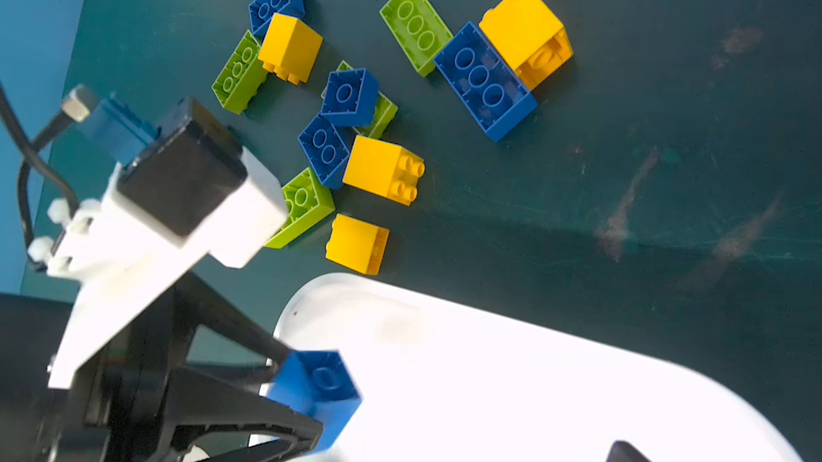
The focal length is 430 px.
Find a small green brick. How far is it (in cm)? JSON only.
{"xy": [238, 81], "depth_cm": 39.5}
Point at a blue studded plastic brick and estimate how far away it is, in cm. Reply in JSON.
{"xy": [487, 86], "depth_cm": 25.4}
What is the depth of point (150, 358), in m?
0.155
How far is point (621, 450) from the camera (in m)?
0.089
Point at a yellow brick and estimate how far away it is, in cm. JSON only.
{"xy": [521, 26], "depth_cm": 23.5}
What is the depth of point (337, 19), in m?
0.361
